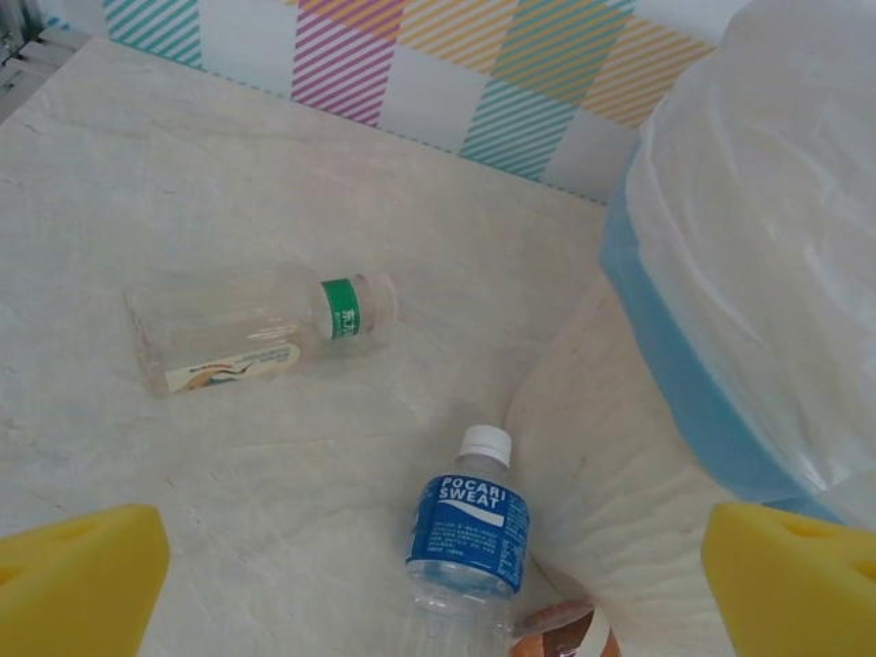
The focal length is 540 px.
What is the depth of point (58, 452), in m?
0.30
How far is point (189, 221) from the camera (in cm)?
40.5
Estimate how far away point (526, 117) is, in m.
0.51
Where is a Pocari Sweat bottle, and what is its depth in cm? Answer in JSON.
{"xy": [467, 557], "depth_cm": 26.9}
